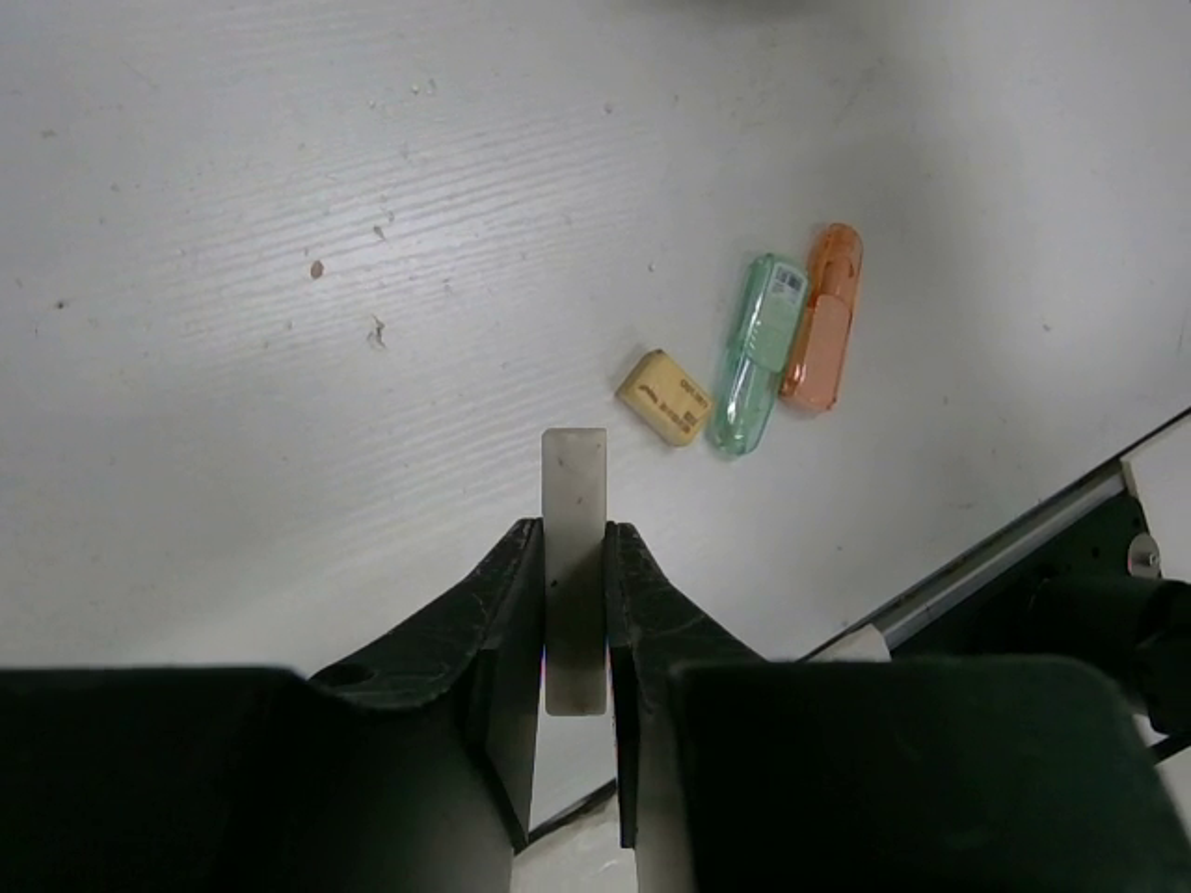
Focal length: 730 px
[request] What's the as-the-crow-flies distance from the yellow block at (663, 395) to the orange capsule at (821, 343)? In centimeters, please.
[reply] 8.1 centimeters.
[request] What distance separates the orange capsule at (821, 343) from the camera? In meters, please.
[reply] 0.307 meters.
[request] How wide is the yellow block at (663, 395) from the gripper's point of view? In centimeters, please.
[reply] 2.4 centimeters.
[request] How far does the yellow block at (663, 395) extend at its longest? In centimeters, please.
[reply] 3.5 centimeters.
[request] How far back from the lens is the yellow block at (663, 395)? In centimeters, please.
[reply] 27.3 centimeters.
